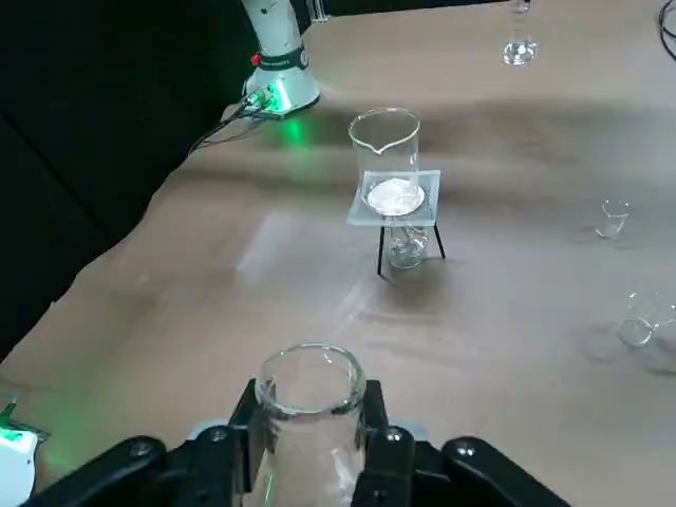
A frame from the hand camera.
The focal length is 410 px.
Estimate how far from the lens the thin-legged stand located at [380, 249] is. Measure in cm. That's 66.7 centimeters.
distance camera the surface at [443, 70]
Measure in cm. It's roughly 113.2 centimeters from the lens.
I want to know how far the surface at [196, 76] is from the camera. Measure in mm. It's 1065 millimeters away.
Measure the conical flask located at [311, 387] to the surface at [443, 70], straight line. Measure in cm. Just about 117.0 centimeters.
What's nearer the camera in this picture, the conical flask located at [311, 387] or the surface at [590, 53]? It's the conical flask located at [311, 387].
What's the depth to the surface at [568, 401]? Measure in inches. Estimated at 19.5 inches.
